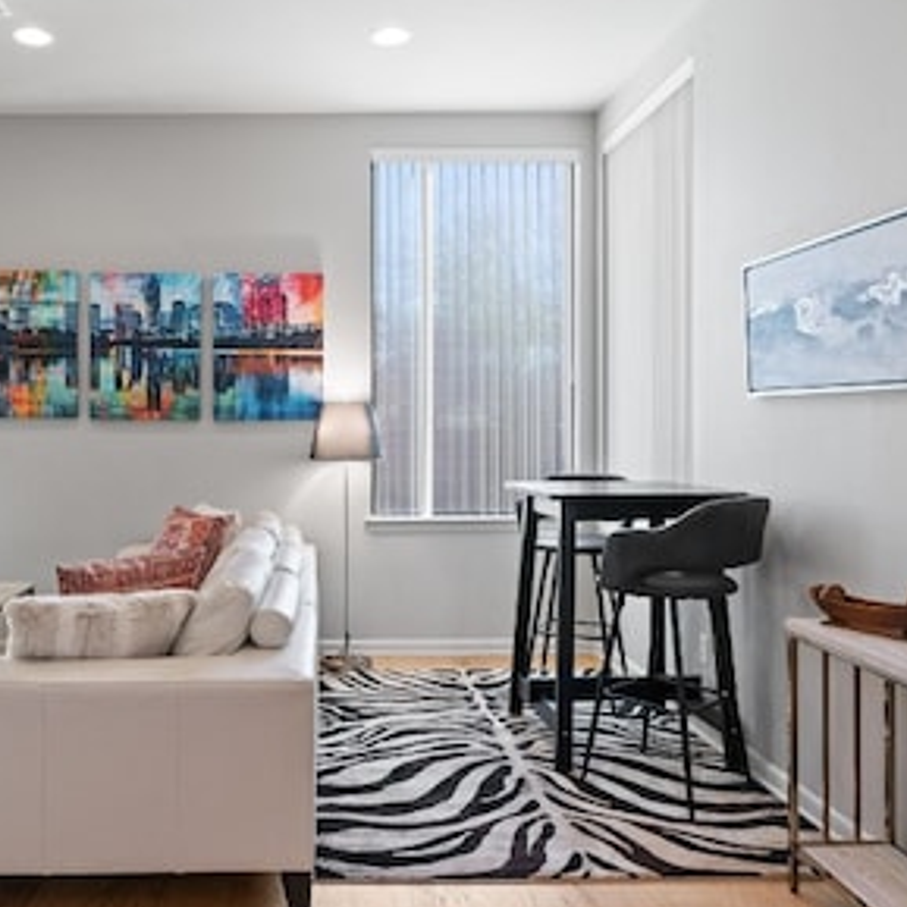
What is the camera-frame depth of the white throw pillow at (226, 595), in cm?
265.8
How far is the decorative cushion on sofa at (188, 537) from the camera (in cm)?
408.6
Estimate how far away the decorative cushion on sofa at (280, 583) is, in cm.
272.2
